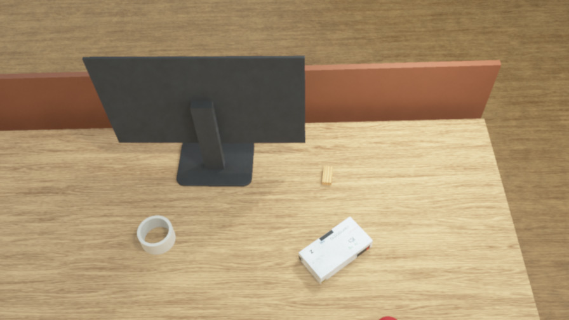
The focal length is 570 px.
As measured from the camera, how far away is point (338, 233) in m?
1.49

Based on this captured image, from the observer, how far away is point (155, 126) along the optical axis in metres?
1.54

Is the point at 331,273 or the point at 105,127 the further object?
the point at 105,127

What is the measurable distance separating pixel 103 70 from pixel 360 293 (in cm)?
84.0

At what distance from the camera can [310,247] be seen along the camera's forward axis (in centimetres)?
146.5

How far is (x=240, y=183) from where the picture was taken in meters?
1.62

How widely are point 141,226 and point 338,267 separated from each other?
0.53m

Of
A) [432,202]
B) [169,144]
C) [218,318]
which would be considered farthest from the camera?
[169,144]

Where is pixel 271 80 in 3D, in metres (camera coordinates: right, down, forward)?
(-0.032, -0.193, 1.383)

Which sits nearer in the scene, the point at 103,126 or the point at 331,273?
the point at 331,273

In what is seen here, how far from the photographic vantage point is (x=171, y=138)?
1.58m

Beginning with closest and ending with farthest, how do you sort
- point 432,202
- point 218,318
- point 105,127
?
point 218,318 → point 432,202 → point 105,127

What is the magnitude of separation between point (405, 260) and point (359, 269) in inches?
4.89

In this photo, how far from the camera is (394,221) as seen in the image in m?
1.54

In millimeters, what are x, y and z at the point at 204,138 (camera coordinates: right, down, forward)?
(-218, -58, 1534)

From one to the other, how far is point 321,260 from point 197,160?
19.24 inches

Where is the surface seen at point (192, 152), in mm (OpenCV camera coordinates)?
(-274, -24, 1691)

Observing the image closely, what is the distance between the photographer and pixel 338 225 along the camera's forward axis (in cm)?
150.1

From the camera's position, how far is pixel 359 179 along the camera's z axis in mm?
1626

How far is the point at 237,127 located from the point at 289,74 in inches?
9.88

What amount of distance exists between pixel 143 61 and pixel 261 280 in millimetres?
621

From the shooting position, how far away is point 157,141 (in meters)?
1.59

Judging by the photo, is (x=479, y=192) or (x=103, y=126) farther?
(x=103, y=126)
